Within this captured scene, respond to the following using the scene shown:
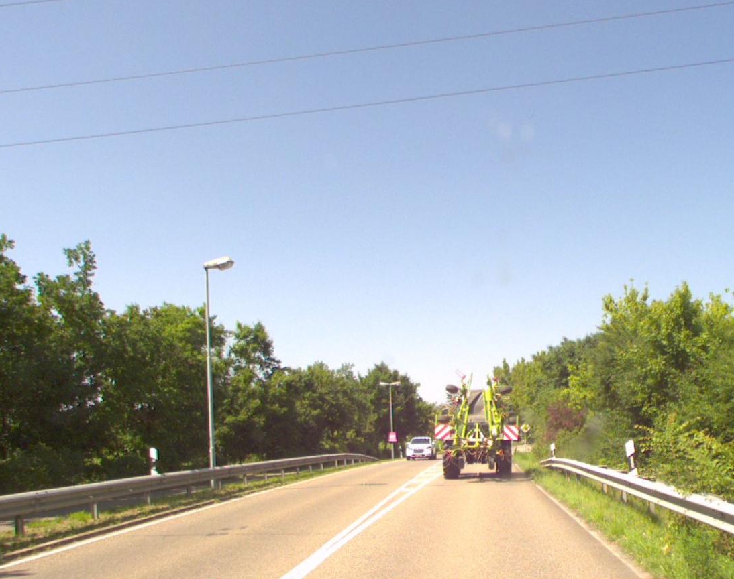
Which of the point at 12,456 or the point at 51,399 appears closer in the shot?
the point at 12,456

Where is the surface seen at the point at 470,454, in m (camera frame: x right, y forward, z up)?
(3.17, 19.08, -4.90)

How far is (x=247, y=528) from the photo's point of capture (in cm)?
1009

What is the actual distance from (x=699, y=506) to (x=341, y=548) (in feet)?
14.2

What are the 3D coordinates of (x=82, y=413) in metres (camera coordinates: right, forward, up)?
(-8.78, 21.53, -3.95)

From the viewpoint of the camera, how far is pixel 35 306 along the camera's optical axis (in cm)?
2359

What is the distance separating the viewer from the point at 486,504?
12.6m

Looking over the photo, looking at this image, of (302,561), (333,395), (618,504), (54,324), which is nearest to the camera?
(302,561)

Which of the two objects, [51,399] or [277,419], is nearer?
[51,399]

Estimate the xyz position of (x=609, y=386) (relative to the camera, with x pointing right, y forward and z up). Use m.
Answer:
(6.97, 17.74, -2.67)

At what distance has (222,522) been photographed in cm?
1084

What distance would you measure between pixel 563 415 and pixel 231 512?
27.3 meters

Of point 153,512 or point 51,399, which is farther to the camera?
point 51,399

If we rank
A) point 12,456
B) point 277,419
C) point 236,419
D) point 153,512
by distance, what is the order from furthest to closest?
1. point 277,419
2. point 236,419
3. point 12,456
4. point 153,512

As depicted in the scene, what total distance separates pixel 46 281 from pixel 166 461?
8125 millimetres

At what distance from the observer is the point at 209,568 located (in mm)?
6999

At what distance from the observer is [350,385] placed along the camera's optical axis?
61.5m

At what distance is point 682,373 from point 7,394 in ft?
62.9

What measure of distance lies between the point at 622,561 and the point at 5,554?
7466mm

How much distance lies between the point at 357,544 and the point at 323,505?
5.33m

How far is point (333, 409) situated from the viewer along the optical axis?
5512 cm

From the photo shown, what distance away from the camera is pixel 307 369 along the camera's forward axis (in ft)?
186

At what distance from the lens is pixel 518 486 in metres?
17.5
